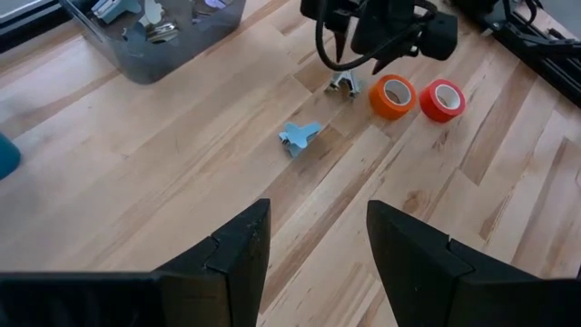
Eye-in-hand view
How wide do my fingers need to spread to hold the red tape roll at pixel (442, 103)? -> approx. 6.7 centimetres
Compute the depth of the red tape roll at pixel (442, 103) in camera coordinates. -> approx. 43.8 centimetres
